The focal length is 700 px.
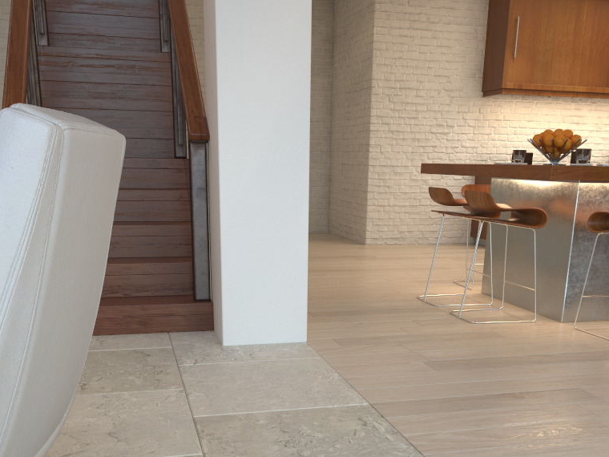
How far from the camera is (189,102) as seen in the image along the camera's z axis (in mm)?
3948

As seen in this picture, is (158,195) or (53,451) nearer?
(53,451)

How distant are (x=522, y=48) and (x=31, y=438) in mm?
7608

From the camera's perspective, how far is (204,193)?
3877 mm

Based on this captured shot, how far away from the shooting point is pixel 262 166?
139 inches

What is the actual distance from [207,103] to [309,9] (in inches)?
28.0

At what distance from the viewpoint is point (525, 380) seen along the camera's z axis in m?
3.03

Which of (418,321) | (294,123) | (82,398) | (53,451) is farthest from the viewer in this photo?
(418,321)

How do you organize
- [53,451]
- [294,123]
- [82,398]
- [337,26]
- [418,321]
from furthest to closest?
[337,26] > [418,321] > [294,123] > [82,398] > [53,451]

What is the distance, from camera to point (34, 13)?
16.7 feet

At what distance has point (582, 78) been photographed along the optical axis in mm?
8312

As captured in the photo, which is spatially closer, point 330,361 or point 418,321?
point 330,361

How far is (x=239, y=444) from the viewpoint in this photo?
7.40ft

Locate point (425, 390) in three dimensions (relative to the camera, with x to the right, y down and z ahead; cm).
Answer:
(51, 67, 286)

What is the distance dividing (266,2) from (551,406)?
7.23ft

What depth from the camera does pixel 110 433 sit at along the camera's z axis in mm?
2343

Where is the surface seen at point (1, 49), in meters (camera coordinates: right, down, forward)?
(-3.45, -1.98, 8.61)

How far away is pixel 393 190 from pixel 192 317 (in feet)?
15.8

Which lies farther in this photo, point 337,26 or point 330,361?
point 337,26

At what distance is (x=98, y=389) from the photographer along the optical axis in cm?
283

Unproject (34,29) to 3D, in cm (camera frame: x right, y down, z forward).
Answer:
(-162, -116, 456)

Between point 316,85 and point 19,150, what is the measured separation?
8.54m

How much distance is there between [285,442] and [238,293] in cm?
137
